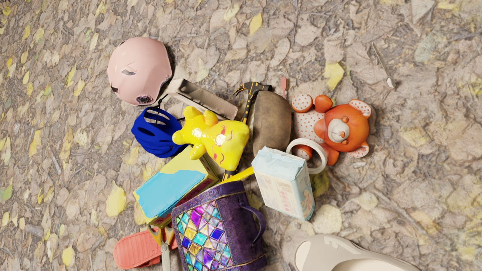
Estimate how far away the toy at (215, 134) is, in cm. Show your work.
Edges: (173, 133), (240, 157)
Actual span ≈ 18.7 cm
Span in pixels = √((240 − 173)² + (157 − 133)²) = 71 px
Focal length ≈ 350 px
Distance from the camera = focal length × actual span ÷ span in pixels = 350 × 18.7 ÷ 71 = 92.2 cm
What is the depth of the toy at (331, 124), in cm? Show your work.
Edges: (294, 129), (369, 129)
Actual span ≈ 16.6 cm
Span in pixels = 369 − 294 = 75 px
Distance from the camera = focal length × actual span ÷ span in pixels = 350 × 16.6 ÷ 75 = 77.5 cm
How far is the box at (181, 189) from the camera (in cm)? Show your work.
Edges: (142, 213), (207, 159)
Actual span ≈ 23.4 cm
Span in pixels = √((207 − 142)² + (213 − 159)²) = 85 px
Distance from the camera = focal length × actual span ÷ span in pixels = 350 × 23.4 ÷ 85 = 96.4 cm
